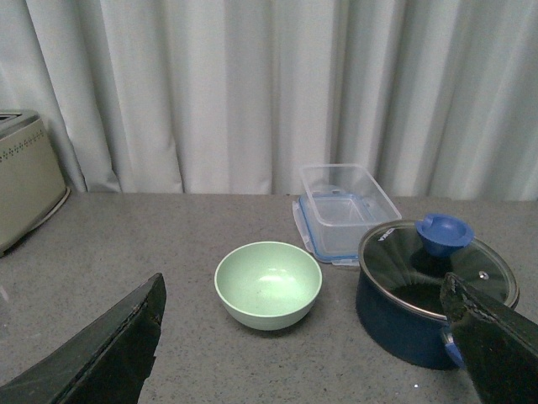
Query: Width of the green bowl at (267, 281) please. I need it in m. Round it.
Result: 0.13 metres
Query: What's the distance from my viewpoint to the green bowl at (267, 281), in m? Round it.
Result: 0.48 metres
